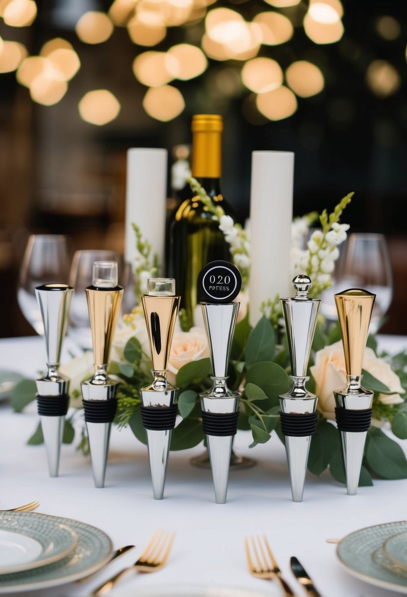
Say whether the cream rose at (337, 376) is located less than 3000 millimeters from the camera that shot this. Yep
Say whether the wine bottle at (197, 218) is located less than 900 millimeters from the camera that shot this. Nope
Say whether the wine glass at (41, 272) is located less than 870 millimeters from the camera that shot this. Nope
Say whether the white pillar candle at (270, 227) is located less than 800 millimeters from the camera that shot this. Nope
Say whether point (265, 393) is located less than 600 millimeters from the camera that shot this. Nope
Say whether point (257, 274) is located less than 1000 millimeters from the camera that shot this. Nope
